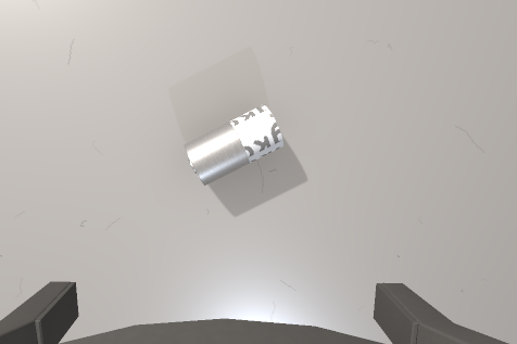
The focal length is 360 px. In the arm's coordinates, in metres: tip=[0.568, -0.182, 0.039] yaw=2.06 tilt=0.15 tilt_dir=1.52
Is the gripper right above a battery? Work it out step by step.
Battery: pixel (234, 144)
Going straight down, the gripper lands at: (200, 196)
Offset right in the picture ~ 0.017 m
Offset up in the picture ~ 0.035 m
Picture right, in the arm's axes = (cos(yaw), sin(yaw)) = (cos(2.06), sin(2.06)) = (-0.470, 0.883)
Picture up, in the arm's axes = (-sin(yaw), cos(yaw)) = (-0.883, -0.470)
Move = offset right * picture right + offset up * picture up = 0.017 * (-0.470, 0.883) + 0.035 * (-0.883, -0.470) = (-0.039, -0.001) m
Goal = tip + move = (0.568, -0.182) + (-0.039, -0.001) = (0.529, -0.183) m
Length of the move = sqrt((-0.039)**2 + (-0.001)**2) = 0.039 m
Lined up (within 0.02 m)? 0.039 >= 0.02, so no
